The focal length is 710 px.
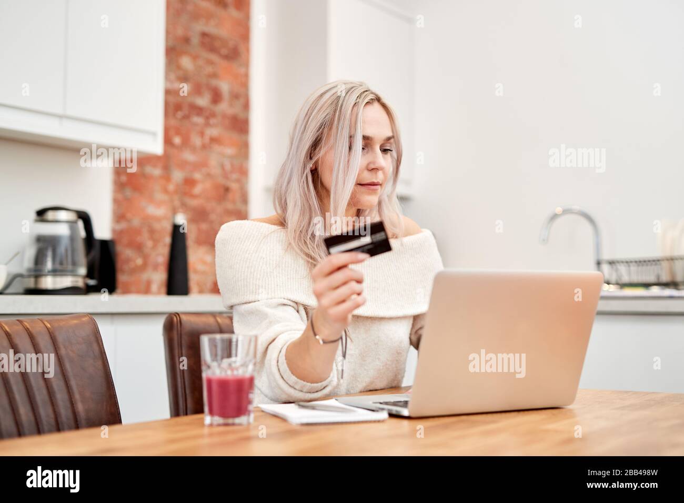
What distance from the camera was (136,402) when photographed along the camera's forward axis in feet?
7.48

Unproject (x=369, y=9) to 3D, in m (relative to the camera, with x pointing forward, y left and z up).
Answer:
(3.47, -0.13, 1.19)

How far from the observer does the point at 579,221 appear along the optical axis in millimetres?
3119

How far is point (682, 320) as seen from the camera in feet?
7.36

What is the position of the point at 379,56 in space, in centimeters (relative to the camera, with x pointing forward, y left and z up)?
(351, -18, 97)

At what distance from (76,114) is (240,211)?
3.76 feet

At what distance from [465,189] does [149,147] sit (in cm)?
155

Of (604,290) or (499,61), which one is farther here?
(499,61)

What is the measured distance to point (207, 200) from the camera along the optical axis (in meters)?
3.35

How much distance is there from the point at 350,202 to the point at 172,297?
111 cm

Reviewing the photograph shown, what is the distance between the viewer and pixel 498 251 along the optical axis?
3357 mm

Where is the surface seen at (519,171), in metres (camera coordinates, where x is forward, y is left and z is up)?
(3.32, -0.83, 0.38)

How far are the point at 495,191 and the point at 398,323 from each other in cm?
204

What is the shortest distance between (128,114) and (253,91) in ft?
3.37

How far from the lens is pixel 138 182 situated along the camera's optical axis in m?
3.05

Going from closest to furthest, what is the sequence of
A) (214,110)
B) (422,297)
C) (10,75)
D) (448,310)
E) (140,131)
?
(448,310), (422,297), (10,75), (140,131), (214,110)

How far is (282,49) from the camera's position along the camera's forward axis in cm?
354

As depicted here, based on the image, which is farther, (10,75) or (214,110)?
(214,110)

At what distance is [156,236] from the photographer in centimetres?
312

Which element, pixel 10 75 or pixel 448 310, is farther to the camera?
pixel 10 75

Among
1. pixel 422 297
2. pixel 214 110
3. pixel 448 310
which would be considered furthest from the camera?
pixel 214 110

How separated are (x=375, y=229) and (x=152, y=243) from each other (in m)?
2.38

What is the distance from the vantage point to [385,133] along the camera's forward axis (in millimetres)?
1533
